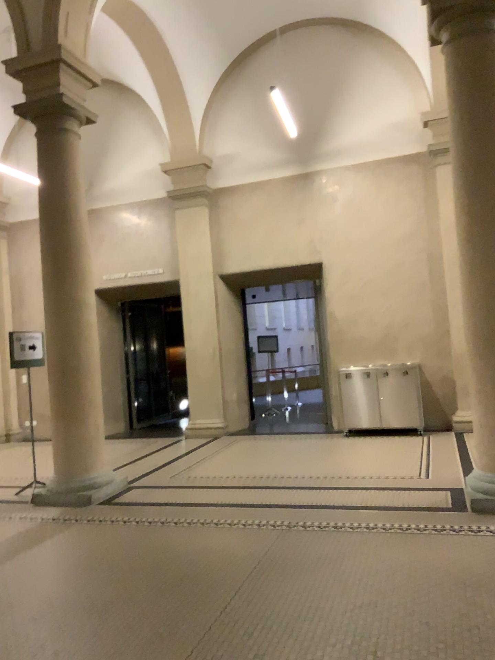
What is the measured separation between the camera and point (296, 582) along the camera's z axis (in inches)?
131

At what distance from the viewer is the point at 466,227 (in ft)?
15.3

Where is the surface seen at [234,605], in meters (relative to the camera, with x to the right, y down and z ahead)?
(-0.07, 1.59, 3.10)

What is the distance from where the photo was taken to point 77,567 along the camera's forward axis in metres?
3.85

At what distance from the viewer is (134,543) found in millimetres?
4230

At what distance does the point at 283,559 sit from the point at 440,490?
5.98ft

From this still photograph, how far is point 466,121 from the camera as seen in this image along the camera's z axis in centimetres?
463

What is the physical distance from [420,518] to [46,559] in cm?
284

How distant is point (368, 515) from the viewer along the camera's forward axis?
4.43m

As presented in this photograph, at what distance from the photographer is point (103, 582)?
356 centimetres

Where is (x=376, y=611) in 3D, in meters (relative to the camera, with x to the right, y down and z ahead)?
(0.69, 1.53, 2.92)

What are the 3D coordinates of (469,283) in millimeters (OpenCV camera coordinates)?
(1922, -338, 4758)

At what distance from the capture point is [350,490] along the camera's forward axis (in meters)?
4.98

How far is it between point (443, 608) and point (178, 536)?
2124 mm

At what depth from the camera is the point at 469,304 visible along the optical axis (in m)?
4.81
